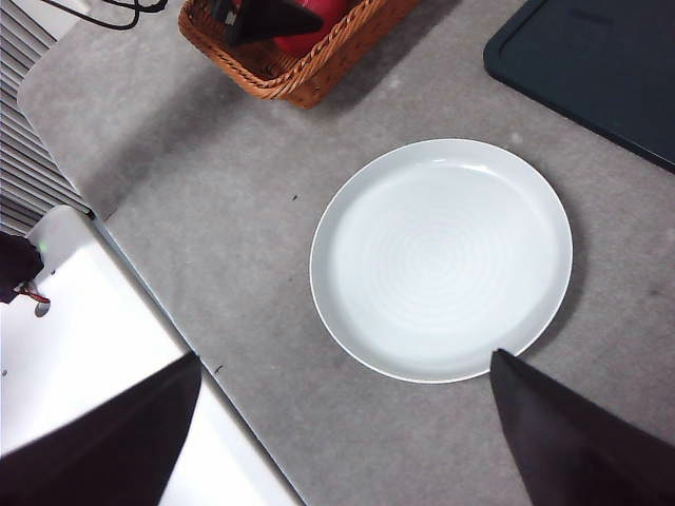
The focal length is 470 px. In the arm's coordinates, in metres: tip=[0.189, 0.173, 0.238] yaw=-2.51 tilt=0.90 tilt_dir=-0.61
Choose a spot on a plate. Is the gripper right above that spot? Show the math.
Plate: pixel (441, 255)
Going straight down, the gripper lands at: (471, 443)
Gap right in the image ≈ -0.006 m
Gap up in the image ≈ 0.128 m
Image right, in the arm's axes = (cos(yaw), sin(yaw)) = (cos(-2.51), sin(-2.51)) = (-0.807, -0.590)
Image up, in the arm's axes = (-sin(yaw), cos(yaw)) = (0.590, -0.807)
Move = gap right · image right + gap up · image up = -0.006 · (-0.807, -0.590) + 0.128 · (0.590, -0.807) = (0.080, -0.100) m
Goal = tip + move = (0.189, 0.173) + (0.080, -0.100) = (0.269, 0.073) m
Length of the move = √(0.080² + (-0.100)²) = 0.128 m
Lined up (within 0.02 m)? 0.128 ≥ 0.02, so no
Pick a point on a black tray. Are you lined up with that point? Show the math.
Black tray: pixel (592, 58)
Going straight down, the gripper lands at: (471, 443)
Gap right in the image ≈ 0.122 m
Gap up in the image ≈ 0.270 m
Image right, in the arm's axes = (cos(yaw), sin(yaw)) = (cos(-2.51), sin(-2.51)) = (-0.807, -0.590)
Image up, in the arm's axes = (-sin(yaw), cos(yaw)) = (0.590, -0.807)
Move = gap right · image right + gap up · image up = 0.122 · (-0.807, -0.590) + 0.270 · (0.590, -0.807) = (0.061, -0.290) m
Goal = tip + move = (0.189, 0.173) + (0.061, -0.290) = (0.250, -0.117) m
Length of the move = √(0.061² + (-0.290)²) = 0.296 m
Lined up (within 0.02 m)? 0.296 ≥ 0.02, so no
